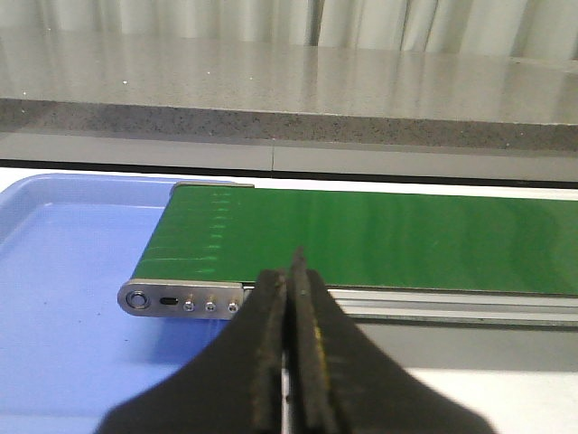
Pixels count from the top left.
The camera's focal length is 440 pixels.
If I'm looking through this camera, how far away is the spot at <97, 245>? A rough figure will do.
0.45 metres or so.

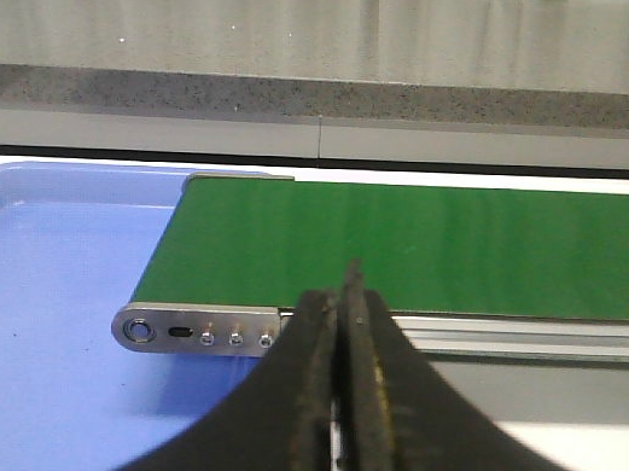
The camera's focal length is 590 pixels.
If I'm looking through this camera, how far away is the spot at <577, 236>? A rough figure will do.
0.38 metres or so.

